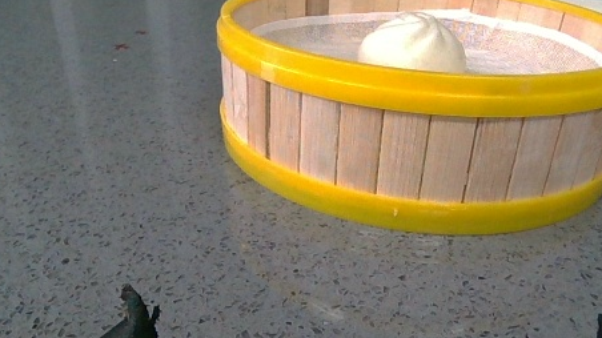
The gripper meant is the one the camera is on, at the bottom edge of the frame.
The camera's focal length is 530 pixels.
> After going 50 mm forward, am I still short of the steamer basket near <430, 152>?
yes
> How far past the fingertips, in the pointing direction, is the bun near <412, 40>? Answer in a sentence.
The forward offset of the bun near <412, 40> from the gripper's fingertips along the tool axis is 201 mm.
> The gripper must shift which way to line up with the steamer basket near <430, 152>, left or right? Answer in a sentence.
For alignment with the steamer basket near <430, 152>, the direction of travel is right.
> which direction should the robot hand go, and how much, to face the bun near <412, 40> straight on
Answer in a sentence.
To aim the arm at the bun near <412, 40>, jog it 36 mm right and 13 mm up.
